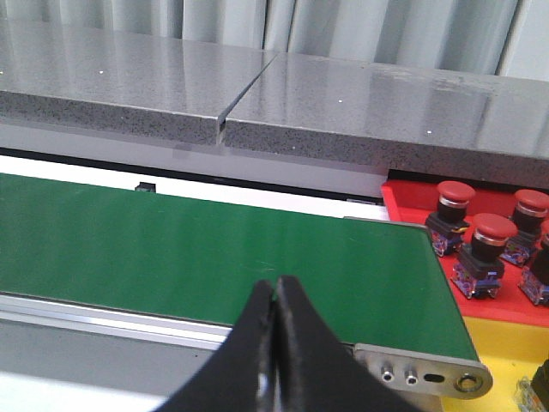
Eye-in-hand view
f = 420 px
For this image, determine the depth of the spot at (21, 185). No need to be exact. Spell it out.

Three hundred eighty-one millimetres

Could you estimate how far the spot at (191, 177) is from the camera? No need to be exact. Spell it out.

Five hundred ninety millimetres

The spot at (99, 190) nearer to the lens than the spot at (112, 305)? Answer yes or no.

No

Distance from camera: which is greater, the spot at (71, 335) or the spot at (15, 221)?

The spot at (15, 221)

